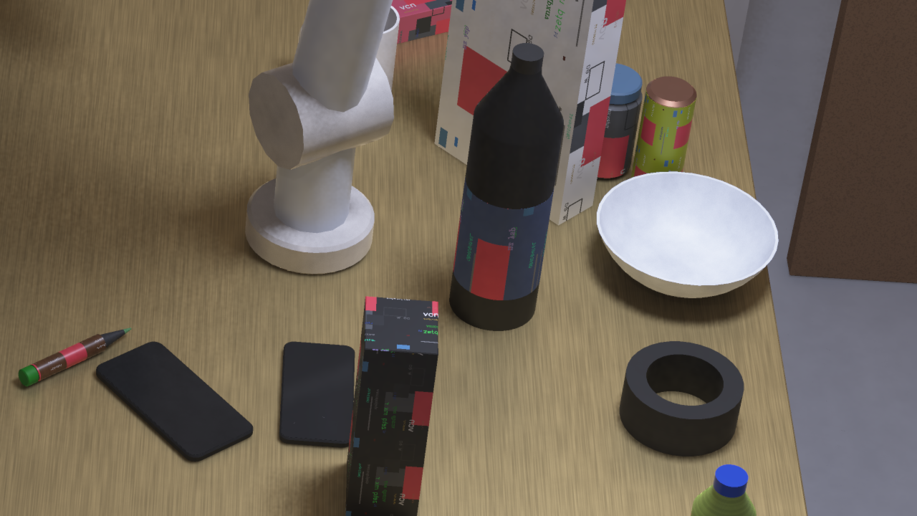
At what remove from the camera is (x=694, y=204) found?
347.5 centimetres

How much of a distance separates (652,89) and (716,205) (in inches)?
5.51

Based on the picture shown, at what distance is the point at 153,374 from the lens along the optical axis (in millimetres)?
3203

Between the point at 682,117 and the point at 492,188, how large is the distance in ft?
1.026

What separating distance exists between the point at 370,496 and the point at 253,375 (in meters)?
0.225

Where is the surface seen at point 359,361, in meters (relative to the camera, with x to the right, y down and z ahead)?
(-0.091, 0.095, 3.044)

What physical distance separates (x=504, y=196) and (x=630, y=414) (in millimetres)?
244

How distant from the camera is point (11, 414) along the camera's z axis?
3.149 metres

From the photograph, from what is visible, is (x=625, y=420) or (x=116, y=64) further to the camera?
(x=116, y=64)

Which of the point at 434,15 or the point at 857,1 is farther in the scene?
the point at 857,1

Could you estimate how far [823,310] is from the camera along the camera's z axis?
4834 millimetres

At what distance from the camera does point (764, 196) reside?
5036 mm

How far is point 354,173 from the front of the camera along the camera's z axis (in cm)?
350.1

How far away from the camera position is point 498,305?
3.301 m

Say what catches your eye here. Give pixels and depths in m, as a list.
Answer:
- can [664,126]: 3.447 m
- phone [317,394]: 3.205 m

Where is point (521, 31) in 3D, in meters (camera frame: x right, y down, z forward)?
(0.065, -0.231, 3.384)

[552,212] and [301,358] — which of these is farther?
[552,212]

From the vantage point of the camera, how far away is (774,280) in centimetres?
487.8
